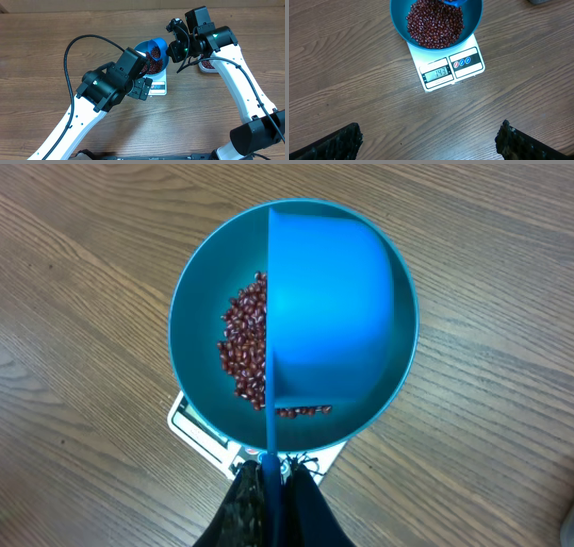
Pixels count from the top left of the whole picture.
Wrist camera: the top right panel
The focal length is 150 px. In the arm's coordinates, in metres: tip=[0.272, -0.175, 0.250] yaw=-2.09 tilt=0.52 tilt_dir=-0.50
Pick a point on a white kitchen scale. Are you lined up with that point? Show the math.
White kitchen scale: pixel (464, 62)
Where the gripper would land: (432, 101)
Offset right in the picture ≈ 0.075 m
Offset up in the picture ≈ 0.092 m
Picture right, in the arm's axes = (cos(yaw), sin(yaw)) = (cos(-2.09), sin(-2.09)) = (-0.496, -0.868)
Picture up, in the arm's axes = (-sin(yaw), cos(yaw)) = (0.868, -0.496)
Move = offset right * picture right + offset up * picture up = 0.075 * (-0.496, -0.868) + 0.092 * (0.868, -0.496) = (0.043, -0.111) m
Goal = tip + move = (0.272, -0.175) + (0.043, -0.111) = (0.315, -0.286) m
Length of the move = sqrt(0.043^2 + (-0.111)^2) = 0.119 m
Lined up (within 0.02 m)? 0.119 >= 0.02, so no
